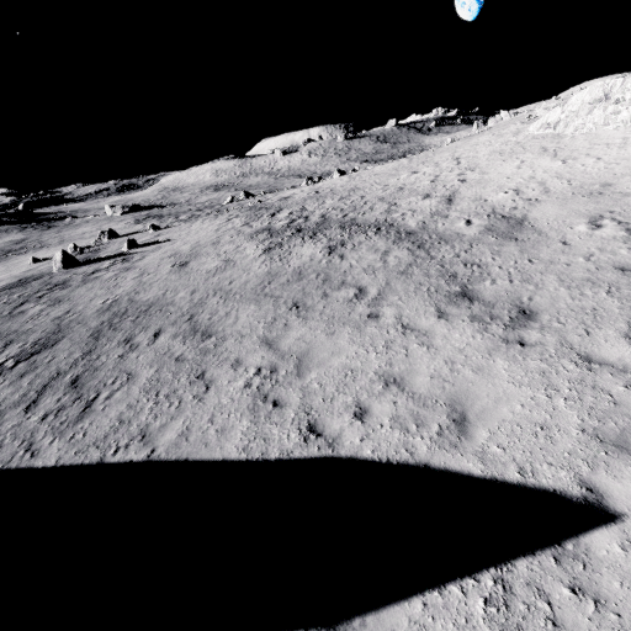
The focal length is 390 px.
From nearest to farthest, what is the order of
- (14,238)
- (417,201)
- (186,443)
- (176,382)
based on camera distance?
(186,443) < (176,382) < (417,201) < (14,238)

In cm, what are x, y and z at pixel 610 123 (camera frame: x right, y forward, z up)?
(1541, 2169, 992)

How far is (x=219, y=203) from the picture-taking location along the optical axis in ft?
214

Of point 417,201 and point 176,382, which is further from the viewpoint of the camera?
point 417,201

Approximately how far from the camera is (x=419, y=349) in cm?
973

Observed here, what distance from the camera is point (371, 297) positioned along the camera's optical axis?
1272 cm

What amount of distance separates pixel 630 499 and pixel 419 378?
4.11 metres

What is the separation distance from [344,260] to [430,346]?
733cm

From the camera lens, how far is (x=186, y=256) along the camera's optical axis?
21807 millimetres

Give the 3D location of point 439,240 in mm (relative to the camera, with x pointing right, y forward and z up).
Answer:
(4799, 15659, 2842)

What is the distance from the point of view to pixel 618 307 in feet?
30.7

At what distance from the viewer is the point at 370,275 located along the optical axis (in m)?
14.3

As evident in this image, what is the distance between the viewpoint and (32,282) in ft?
73.5

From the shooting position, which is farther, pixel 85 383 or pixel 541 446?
pixel 85 383

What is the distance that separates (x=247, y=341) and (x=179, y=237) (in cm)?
1965

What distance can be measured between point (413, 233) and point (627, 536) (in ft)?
44.9

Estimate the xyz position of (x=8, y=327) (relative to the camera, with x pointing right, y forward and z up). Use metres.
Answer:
(-12.74, 16.13, -0.52)

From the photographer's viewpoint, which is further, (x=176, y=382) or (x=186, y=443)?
(x=176, y=382)

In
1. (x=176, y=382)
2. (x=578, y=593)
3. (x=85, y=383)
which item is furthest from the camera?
(x=85, y=383)

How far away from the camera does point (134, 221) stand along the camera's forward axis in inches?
2367

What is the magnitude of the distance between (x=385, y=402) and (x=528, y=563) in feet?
12.6

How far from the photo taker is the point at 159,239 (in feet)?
97.8

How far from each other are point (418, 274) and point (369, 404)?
21.0 feet
